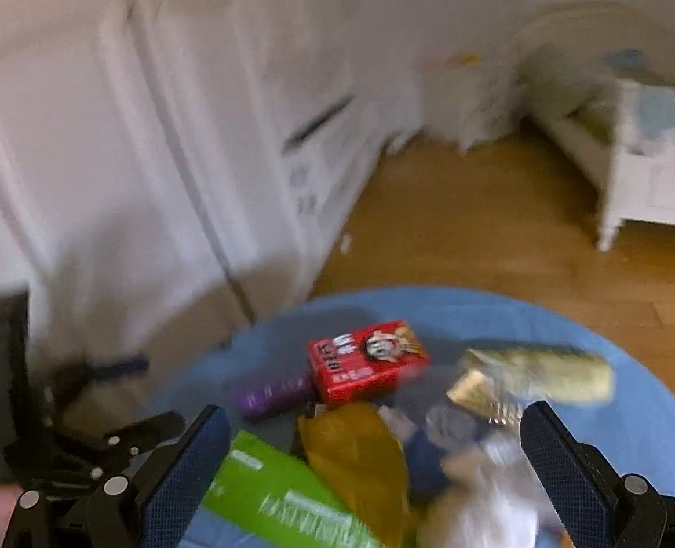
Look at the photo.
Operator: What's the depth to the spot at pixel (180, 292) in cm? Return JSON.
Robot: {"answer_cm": 67.3}
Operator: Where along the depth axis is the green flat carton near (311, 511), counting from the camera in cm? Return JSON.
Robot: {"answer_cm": 17.8}
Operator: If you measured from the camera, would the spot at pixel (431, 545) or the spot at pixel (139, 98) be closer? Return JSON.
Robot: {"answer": "spot at pixel (431, 545)"}
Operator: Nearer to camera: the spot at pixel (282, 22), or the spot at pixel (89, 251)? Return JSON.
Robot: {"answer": "spot at pixel (89, 251)"}
